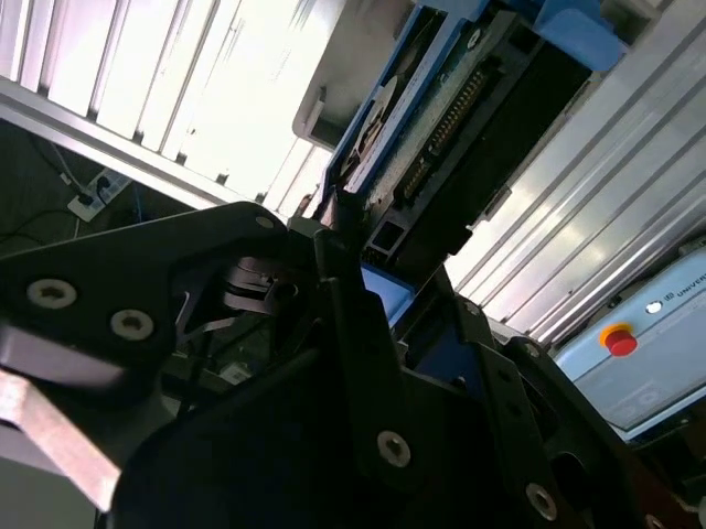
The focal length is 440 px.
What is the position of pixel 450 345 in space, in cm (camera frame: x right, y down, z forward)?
(2.7, 2.3, 11.7)

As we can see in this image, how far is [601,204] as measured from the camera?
0.437 m

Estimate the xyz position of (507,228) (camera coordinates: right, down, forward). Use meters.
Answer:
(0.162, -0.034, 0.451)

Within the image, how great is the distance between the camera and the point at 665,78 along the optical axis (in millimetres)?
369

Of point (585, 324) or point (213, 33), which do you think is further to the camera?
point (585, 324)

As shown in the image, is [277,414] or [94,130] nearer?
[277,414]

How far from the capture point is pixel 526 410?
91 mm

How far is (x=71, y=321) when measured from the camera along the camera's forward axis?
0.064m

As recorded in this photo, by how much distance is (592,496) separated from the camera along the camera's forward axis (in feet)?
0.298

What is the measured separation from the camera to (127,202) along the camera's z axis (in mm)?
1306

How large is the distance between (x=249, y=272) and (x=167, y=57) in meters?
0.323

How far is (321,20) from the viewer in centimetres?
33.9

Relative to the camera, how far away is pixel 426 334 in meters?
0.131

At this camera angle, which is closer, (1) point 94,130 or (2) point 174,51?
(2) point 174,51

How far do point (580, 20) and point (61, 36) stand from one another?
0.396 meters

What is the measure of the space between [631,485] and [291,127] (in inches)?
13.83

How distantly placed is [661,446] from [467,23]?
243.7 centimetres

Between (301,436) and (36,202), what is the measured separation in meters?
1.567

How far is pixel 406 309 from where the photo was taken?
131mm

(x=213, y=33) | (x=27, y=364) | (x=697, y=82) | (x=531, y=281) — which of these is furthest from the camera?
(x=531, y=281)

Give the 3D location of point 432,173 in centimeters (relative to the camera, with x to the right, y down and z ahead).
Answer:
(2.2, -2.3, 11.6)

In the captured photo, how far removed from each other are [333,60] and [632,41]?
0.222 metres

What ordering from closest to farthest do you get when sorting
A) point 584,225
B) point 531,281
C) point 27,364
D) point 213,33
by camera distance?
point 27,364 < point 213,33 < point 584,225 < point 531,281
